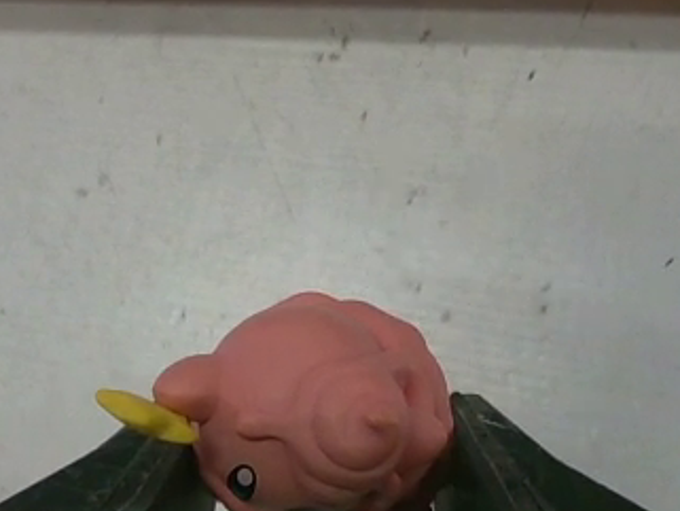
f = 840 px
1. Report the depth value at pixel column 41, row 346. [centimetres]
Depth: 22.8 centimetres.
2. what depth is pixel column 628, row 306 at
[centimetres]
Pixel column 628, row 306 sits about 20.7 centimetres away.
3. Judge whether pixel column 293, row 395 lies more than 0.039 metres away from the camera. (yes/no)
Yes.
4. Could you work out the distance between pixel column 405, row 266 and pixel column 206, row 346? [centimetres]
Just about 5.7 centimetres.
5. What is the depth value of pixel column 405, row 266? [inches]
About 8.6 inches from the camera.
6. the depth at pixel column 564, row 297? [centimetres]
Maybe 21.0 centimetres.
